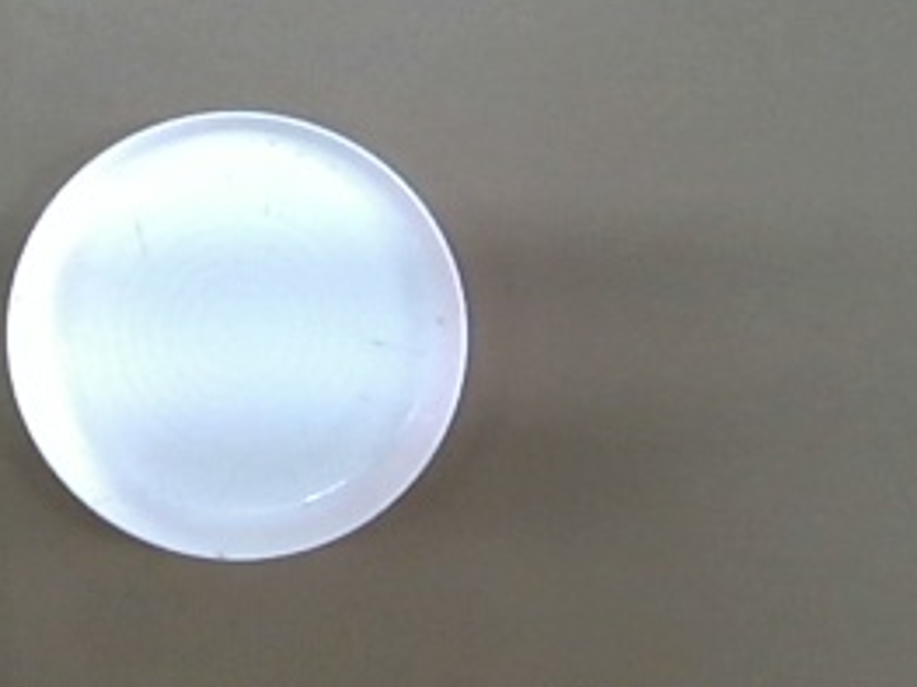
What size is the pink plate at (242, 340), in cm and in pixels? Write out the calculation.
Physical span ≈ 18.6 cm
Edges: (8, 336), (468, 336)
Span in pixels = 468 − 8 = 460 px
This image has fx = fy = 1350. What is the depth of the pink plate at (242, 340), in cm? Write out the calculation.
Depth = focal length × physical span / span in pixels = 1350 × 18.6 / 460 = 54.6 cm
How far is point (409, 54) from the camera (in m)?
0.544
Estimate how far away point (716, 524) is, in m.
0.574
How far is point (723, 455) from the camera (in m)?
0.570
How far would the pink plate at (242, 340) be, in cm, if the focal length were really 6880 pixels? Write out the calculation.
Depth = focal length × physical span / span in pixels = 6880 × 18.6 / 460 = 278.2 cm
